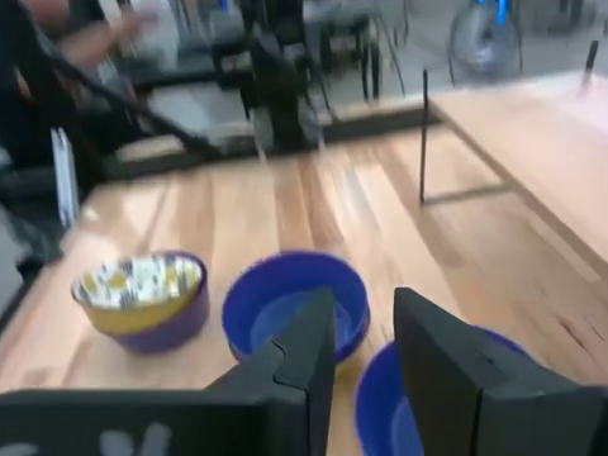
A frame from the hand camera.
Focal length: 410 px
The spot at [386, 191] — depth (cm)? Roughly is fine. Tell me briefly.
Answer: The spot at [386, 191] sits 59 cm from the camera.
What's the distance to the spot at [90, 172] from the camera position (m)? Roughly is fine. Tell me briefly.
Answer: From the viewpoint of this photo, the spot at [90, 172] is 0.74 m away.
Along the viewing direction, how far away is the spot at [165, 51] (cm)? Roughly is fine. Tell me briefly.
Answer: Looking through the camera, the spot at [165, 51] is about 130 cm away.
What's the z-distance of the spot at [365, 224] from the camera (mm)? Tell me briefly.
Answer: Relative to the camera, the spot at [365, 224] sits at a depth of 535 mm.
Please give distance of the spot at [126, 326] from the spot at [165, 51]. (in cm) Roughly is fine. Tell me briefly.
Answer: Measured in 3D, the distance from the spot at [126, 326] to the spot at [165, 51] is 115 cm.
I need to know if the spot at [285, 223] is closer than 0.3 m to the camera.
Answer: No
